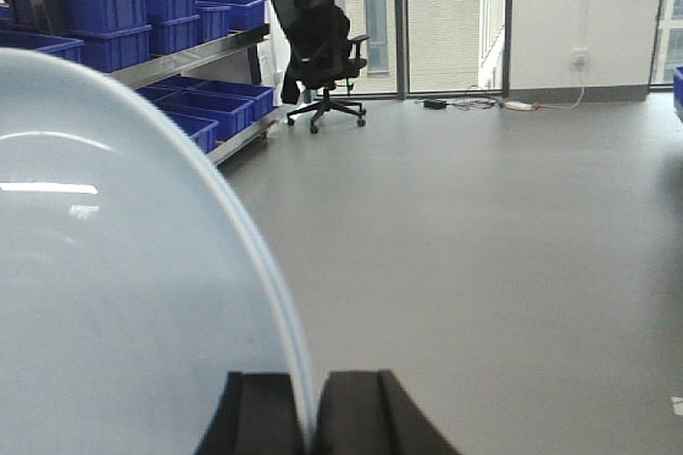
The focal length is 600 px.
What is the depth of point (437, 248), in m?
2.401
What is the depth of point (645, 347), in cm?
169.7
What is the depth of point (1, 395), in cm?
15.8
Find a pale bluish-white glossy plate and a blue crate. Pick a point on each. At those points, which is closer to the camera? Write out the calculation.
Pale bluish-white glossy plate: at (96, 276), depth ≈ 14.8 cm
Blue crate: at (110, 51), depth ≈ 241.3 cm
Compare the depths: 14.8 < 241.3
Closer to the camera: pale bluish-white glossy plate
